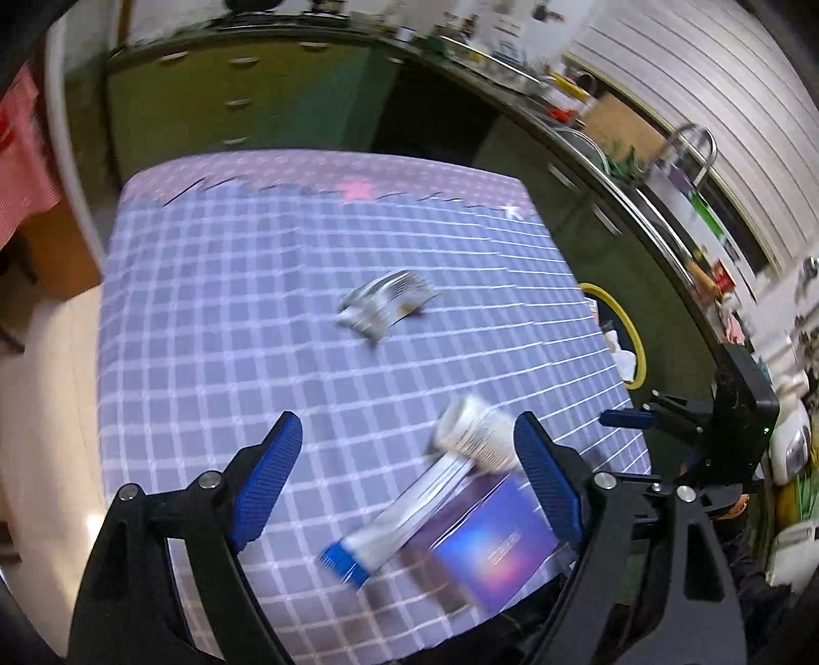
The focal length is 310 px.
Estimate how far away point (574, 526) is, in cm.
6.3
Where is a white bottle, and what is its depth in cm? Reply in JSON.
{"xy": [479, 435], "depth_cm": 22.4}
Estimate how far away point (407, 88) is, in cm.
105.3
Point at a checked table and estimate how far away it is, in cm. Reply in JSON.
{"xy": [215, 307], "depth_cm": 24.1}
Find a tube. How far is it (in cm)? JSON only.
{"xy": [405, 517], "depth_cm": 19.0}
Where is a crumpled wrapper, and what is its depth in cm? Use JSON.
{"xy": [387, 305], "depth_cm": 27.0}
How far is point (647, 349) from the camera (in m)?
0.704
